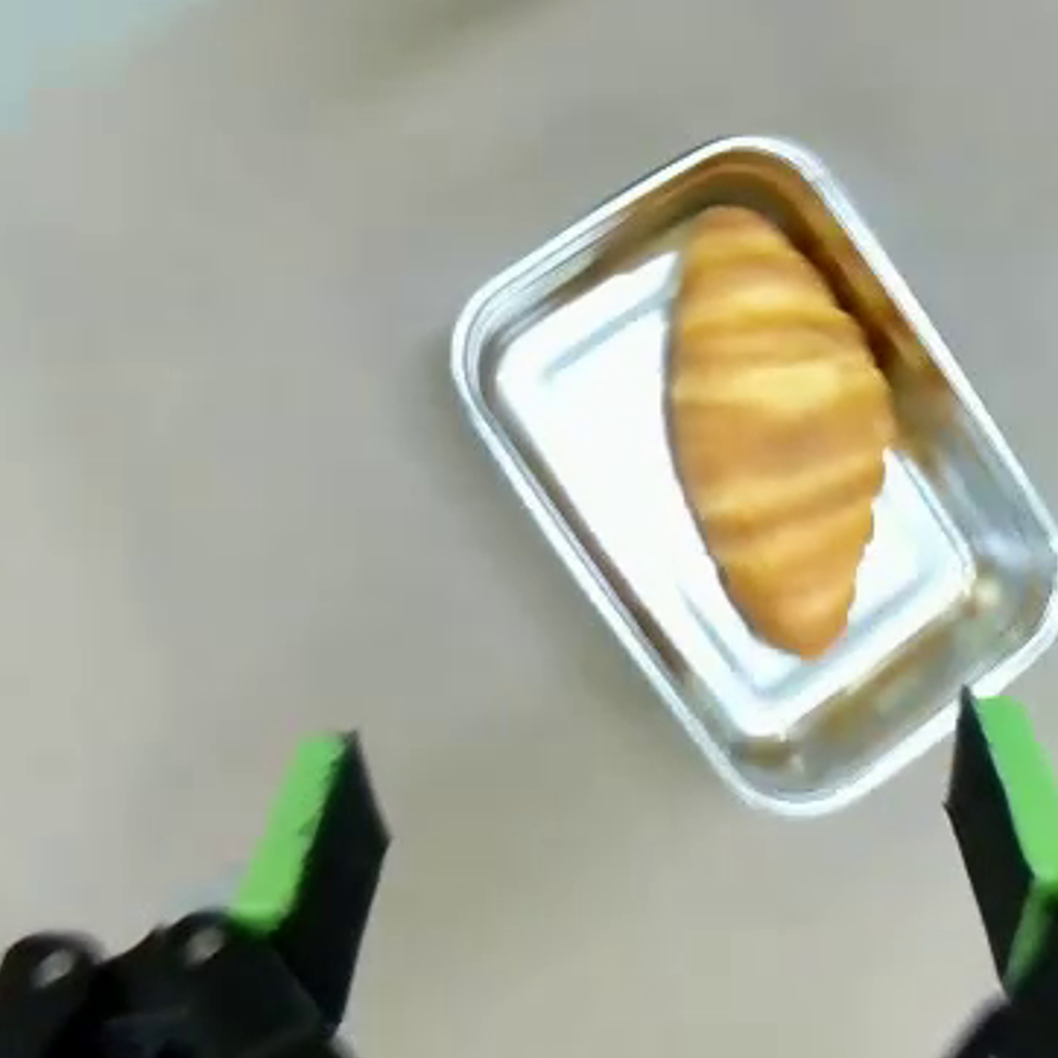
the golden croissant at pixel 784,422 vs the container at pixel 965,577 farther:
container
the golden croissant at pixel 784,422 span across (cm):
6.9
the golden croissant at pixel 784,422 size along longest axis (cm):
13.1
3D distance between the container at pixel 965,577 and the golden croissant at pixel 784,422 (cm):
10.3
